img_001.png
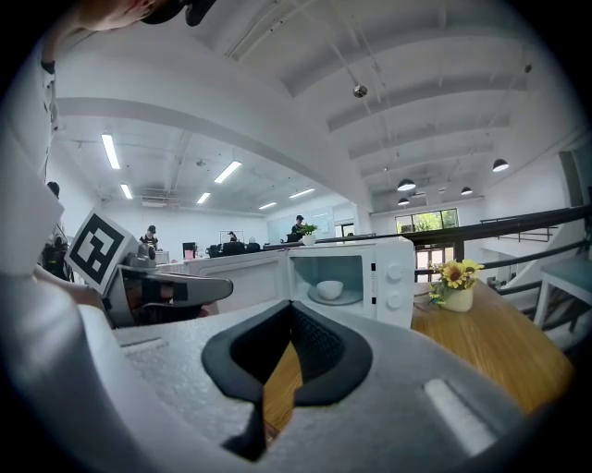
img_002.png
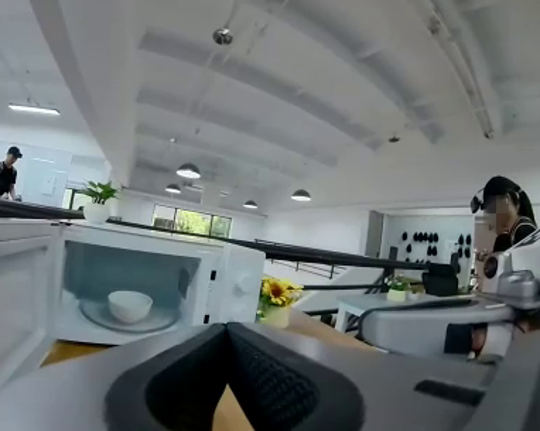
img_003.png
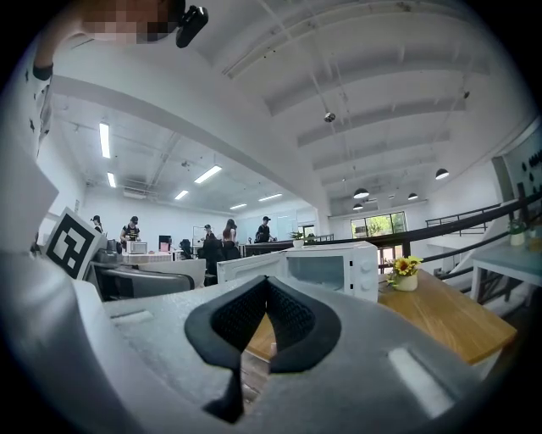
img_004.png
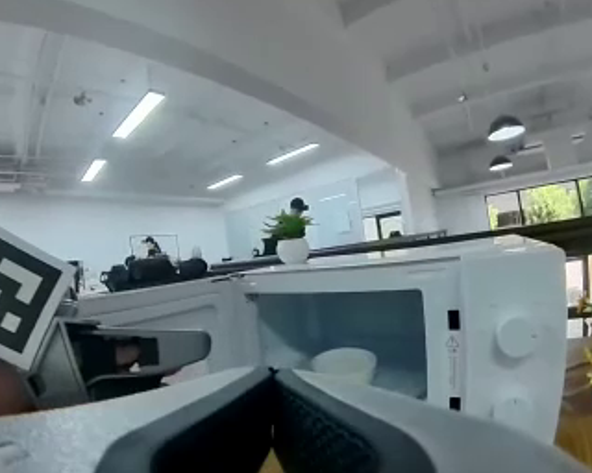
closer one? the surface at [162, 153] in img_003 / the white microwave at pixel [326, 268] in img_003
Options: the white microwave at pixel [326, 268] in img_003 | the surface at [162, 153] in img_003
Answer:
the white microwave at pixel [326, 268] in img_003
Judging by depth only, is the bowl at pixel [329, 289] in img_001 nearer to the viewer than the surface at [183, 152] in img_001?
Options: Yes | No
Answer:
Yes
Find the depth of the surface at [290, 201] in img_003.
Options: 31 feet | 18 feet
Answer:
18 feet
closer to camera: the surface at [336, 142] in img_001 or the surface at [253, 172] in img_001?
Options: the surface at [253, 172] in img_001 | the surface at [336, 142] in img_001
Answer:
the surface at [336, 142] in img_001
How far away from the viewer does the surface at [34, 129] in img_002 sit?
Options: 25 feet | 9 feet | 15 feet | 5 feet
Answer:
9 feet
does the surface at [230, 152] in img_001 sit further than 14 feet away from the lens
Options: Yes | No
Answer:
No
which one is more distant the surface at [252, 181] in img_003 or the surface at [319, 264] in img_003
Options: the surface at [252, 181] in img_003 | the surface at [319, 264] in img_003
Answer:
the surface at [252, 181] in img_003
